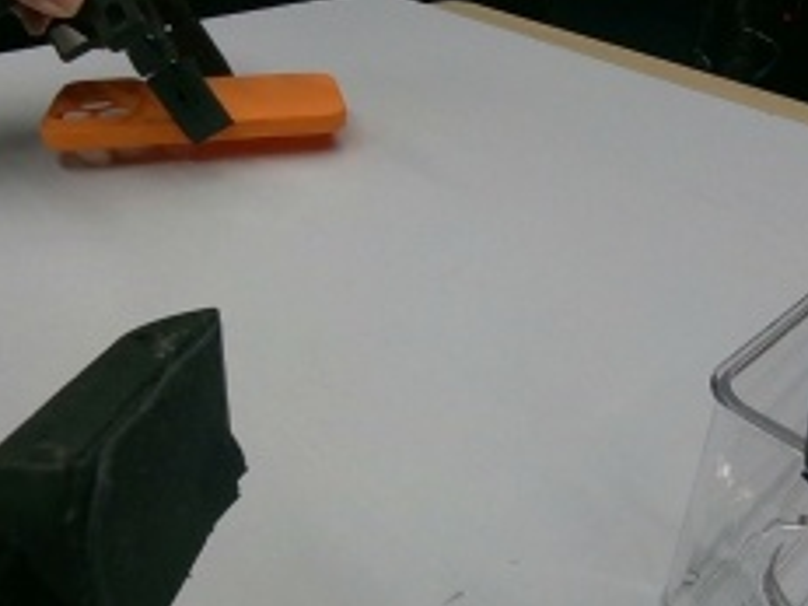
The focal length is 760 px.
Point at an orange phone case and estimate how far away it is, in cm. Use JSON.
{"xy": [106, 113], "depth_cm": 37.6}
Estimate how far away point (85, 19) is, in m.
0.34
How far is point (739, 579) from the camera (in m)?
0.17
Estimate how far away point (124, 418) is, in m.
0.07
